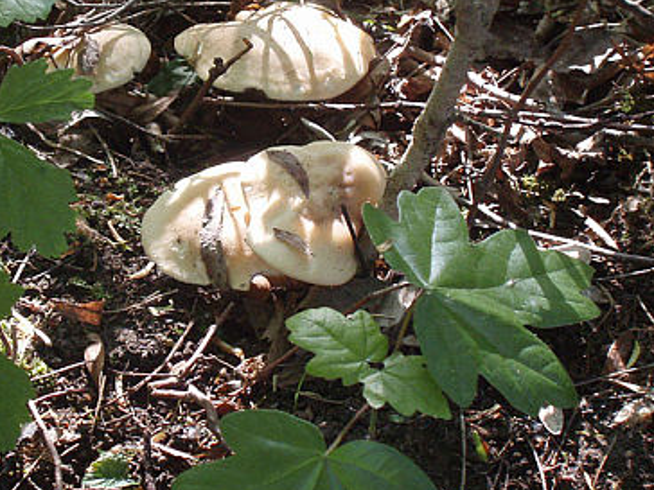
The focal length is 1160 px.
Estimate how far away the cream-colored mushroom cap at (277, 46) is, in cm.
53.7
